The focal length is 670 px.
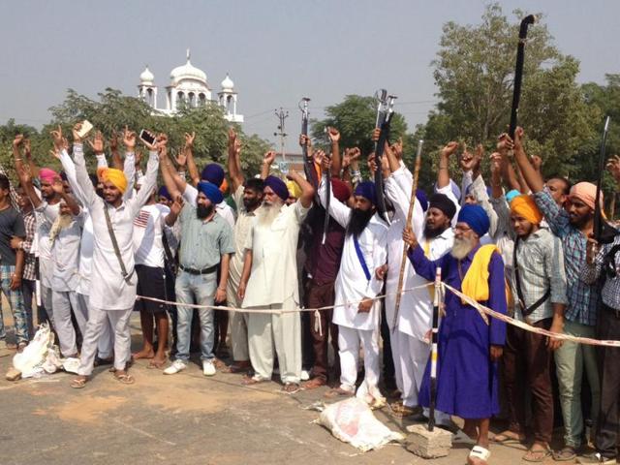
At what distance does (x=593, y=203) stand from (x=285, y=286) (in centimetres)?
308

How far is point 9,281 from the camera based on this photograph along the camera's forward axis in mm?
8133

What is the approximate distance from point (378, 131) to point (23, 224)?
4.69 metres

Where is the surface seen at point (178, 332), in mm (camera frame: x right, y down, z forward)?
(-1412, 1078, 7238)

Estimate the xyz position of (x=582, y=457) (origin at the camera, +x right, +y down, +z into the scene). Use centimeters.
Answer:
(203, 168, 501)

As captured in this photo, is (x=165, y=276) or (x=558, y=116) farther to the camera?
(x=558, y=116)

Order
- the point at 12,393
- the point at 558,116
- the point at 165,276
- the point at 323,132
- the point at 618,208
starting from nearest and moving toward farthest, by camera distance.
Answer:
the point at 12,393
the point at 165,276
the point at 558,116
the point at 618,208
the point at 323,132

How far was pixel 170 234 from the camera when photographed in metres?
7.95

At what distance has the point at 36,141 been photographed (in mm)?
31078

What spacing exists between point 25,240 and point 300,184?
365 centimetres

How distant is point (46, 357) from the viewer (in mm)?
7062

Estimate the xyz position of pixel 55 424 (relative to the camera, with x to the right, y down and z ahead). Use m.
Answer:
(-2.11, 1.60, 5.59)

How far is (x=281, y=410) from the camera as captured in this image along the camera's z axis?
6012 mm

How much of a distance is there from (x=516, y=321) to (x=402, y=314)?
1.16 m

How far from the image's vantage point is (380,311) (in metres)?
6.60

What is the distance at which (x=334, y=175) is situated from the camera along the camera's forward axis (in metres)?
6.98

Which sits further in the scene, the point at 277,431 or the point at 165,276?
the point at 165,276

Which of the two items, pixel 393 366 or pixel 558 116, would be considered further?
pixel 558 116

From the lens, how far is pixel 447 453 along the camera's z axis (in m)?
4.97

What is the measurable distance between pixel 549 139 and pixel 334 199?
62.9 ft

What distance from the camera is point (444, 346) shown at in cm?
510

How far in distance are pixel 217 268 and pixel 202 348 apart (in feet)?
2.86

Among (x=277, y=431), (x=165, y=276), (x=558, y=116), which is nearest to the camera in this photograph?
(x=277, y=431)
